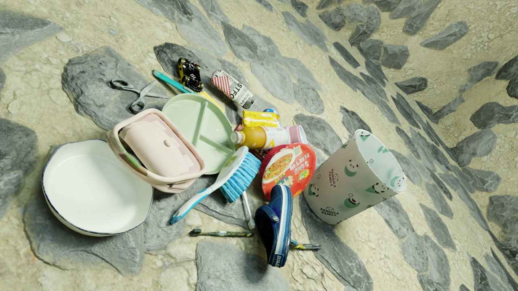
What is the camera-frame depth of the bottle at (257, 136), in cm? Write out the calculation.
Opposite edges: (230, 137), (290, 137)
Real span across the line of sight ~ 16.9 cm
Apparent span = 290 - 230 = 60 px
Focal length ~ 370 px
Distance = focal length * real span / apparent span = 370 * 16.9 / 60 = 104.2 cm
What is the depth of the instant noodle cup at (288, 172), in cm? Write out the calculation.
Opposite edges: (292, 143), (293, 197)
Real span across the line of sight ~ 15.6 cm
Apparent span = sqrt((293 - 292)**2 + (197 - 143)**2) = 54 px
Distance = focal length * real span / apparent span = 370 * 15.6 / 54 = 106.9 cm
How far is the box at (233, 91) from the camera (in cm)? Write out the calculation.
Opposite edges: (212, 73), (253, 103)
Real span across the line of sight ~ 16.6 cm
Apparent span = sqrt((253 - 212)**2 + (103 - 73)**2) = 51 px
Distance = focal length * real span / apparent span = 370 * 16.6 / 51 = 120.4 cm
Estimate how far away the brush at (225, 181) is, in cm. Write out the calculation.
Opposite edges: (247, 147), (172, 224)
Real span across the line of sight ~ 26.3 cm
Apparent span = sqrt((247 - 172)**2 + (224 - 147)**2) = 107 px
Distance = focal length * real span / apparent span = 370 * 26.3 / 107 = 90.9 cm
